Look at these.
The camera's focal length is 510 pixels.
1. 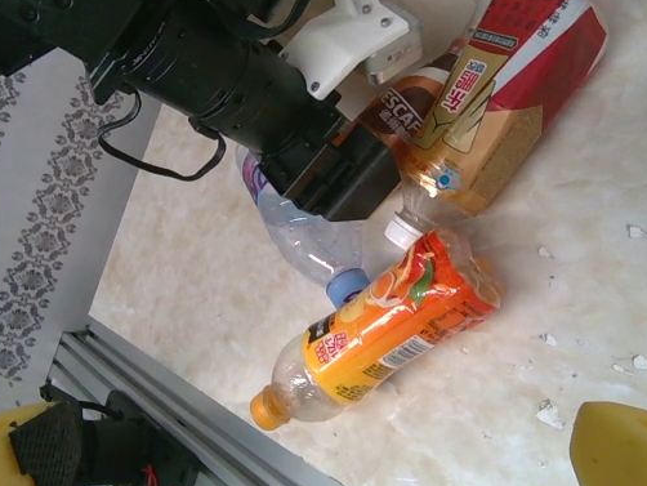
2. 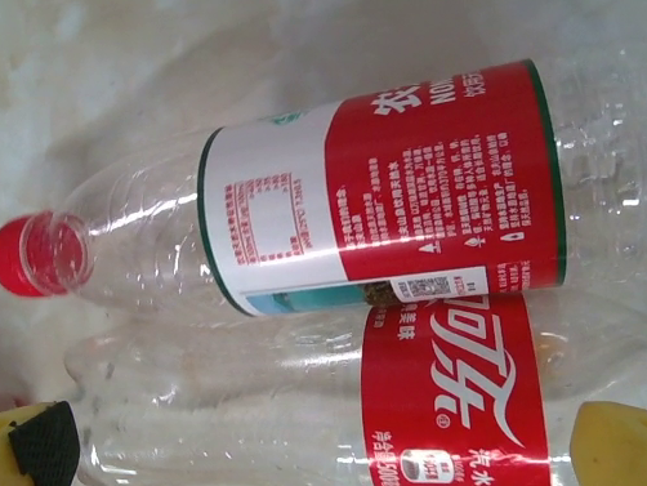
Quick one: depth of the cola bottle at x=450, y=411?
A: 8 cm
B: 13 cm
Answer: B
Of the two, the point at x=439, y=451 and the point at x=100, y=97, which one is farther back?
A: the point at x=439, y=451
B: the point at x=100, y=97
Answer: B
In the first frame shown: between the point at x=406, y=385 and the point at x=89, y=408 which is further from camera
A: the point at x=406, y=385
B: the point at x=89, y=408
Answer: B
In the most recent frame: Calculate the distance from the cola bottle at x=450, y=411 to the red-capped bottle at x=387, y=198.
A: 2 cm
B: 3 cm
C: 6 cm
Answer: C
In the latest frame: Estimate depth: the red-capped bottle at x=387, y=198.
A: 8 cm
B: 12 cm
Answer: B
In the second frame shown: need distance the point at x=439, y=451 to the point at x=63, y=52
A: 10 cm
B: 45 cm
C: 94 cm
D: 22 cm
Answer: D
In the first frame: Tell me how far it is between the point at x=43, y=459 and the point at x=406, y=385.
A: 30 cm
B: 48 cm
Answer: A
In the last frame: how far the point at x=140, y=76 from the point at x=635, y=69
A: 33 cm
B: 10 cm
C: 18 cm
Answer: C
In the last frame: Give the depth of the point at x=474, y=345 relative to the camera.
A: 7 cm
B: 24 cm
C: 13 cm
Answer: C
